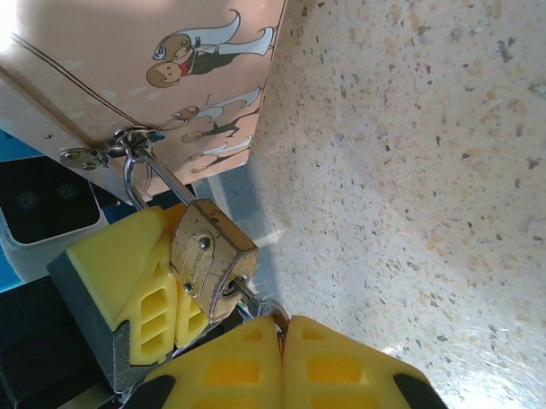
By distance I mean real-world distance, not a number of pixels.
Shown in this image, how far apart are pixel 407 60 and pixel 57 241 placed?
17.4 centimetres

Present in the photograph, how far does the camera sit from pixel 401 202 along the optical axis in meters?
0.119

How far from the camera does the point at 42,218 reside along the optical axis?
171mm

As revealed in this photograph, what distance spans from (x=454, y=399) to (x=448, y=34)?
12.9 centimetres

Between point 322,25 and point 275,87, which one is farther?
point 275,87

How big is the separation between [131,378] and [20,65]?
11.1 cm

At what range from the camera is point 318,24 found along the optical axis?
0.412 ft

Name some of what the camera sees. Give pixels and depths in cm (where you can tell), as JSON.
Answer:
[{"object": "key", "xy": [252, 298]}, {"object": "padlock", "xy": [212, 256], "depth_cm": 10.3}, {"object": "worktop", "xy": [420, 167], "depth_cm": 10.5}, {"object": "pink tin", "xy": [124, 50], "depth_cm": 9.2}]

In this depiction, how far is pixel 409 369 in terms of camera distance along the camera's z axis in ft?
0.212

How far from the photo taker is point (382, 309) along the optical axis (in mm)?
160

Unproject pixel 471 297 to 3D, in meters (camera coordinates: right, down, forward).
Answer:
(0.060, 0.028, 0.105)

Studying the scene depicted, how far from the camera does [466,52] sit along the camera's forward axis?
0.078 metres

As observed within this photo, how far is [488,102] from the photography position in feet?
0.255

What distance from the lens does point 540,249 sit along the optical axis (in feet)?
0.259

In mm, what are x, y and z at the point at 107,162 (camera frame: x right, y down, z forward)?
(-68, -17, 144)

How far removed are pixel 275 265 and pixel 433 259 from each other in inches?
8.44

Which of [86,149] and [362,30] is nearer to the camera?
[362,30]
